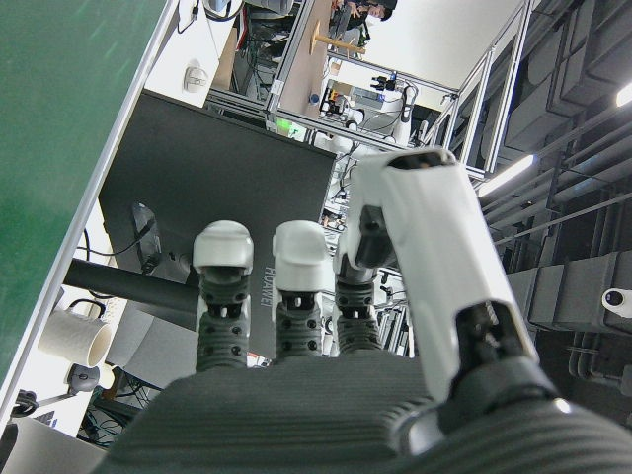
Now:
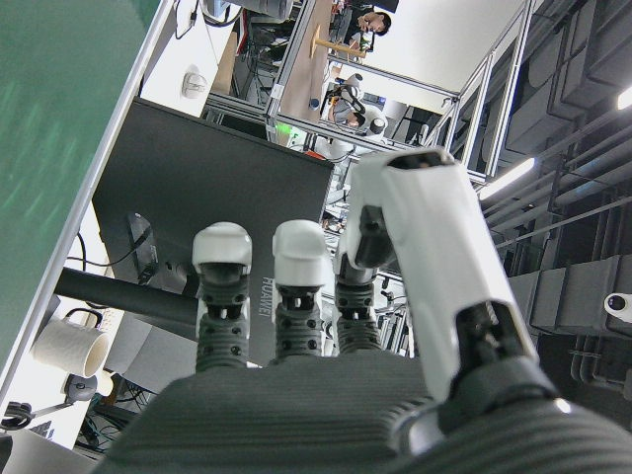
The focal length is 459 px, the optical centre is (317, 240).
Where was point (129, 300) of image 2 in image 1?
[132, 291]
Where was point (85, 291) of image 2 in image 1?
[88, 282]
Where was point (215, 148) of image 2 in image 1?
[219, 138]
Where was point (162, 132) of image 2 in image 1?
[167, 123]
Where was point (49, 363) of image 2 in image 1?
[53, 353]
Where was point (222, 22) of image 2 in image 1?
[223, 16]
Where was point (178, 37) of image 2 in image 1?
[180, 31]
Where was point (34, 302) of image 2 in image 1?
[49, 280]
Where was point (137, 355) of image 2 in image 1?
[138, 348]
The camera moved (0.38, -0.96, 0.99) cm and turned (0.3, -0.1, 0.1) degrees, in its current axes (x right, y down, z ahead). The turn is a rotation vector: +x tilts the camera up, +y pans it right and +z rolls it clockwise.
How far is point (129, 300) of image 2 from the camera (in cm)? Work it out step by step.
Same point in image 1: (132, 291)
Lens distortion: small
Without the rotation = (132, 291) rotated by (-0.3, 0.1, -0.1) degrees = (133, 294)
Parallax in y = 294 − 300 = -6 px, too small to triangulate
Estimated depth ≈ 62.9 cm
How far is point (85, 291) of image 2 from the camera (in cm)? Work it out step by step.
Same point in image 1: (88, 282)
Lens distortion: small
Without the rotation = (88, 282) rotated by (-0.3, 0.1, -0.1) degrees = (89, 285)
Parallax in y = 285 − 291 = -6 px, too small to triangulate
Estimated depth ≈ 62.8 cm
